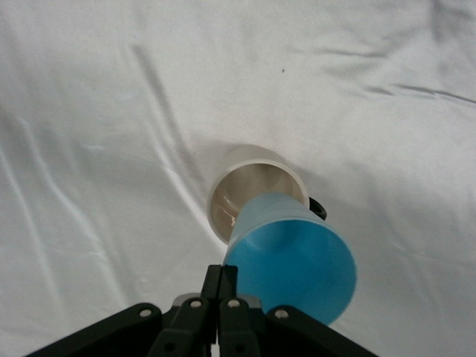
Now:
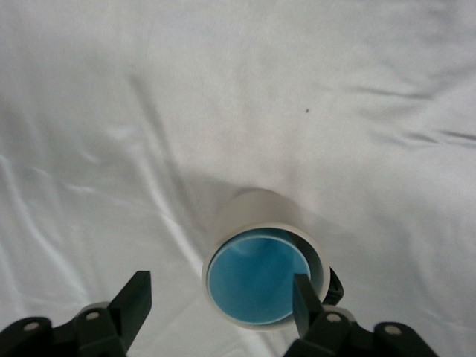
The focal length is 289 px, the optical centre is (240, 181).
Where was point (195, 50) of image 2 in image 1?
[187, 22]
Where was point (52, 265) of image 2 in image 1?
[69, 218]
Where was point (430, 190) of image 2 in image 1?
[390, 137]
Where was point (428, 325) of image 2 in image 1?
[396, 257]
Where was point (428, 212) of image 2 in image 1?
[390, 156]
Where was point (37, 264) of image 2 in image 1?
[56, 217]
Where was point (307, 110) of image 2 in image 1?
[283, 70]
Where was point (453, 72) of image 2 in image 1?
[402, 34]
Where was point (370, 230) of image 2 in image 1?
[342, 174]
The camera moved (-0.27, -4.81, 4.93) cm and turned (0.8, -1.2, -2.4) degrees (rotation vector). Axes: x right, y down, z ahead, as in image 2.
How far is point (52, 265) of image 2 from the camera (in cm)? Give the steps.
In image 1: (69, 218)
Lens distortion: small
With the camera's turn undone = (69, 218) rotated by (-0.8, 1.2, 2.4) degrees = (75, 215)
Parallax in y = 215 - 265 = -50 px
Pixels from centre = 215 - 181 = 34 px
Depth = (focal length * move down - pixels from centre * move ahead) / parallax = (289 * (-4.81) - 34 * 4.93) / (-50) = (-1390.09 - 167.62) / (-50) = -1557.71 / (-50) = 31.2 cm
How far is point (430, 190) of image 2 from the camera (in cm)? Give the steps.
In image 1: (390, 137)
Lens distortion: small
With the camera's turn undone = (390, 137) rotated by (-0.8, 1.2, 2.4) degrees = (399, 147)
Parallax in y = 147 - 190 = -43 px
Pixels from centre = 147 - 181 = -34 px
Depth = (focal length * move down - pixels from centre * move ahead) / parallax = (289 * (-4.81) - (-34) * 4.93) / (-43) = (-1390.09 - (-167.62)) / (-43) = -1222.47 / (-43) = 28.4 cm
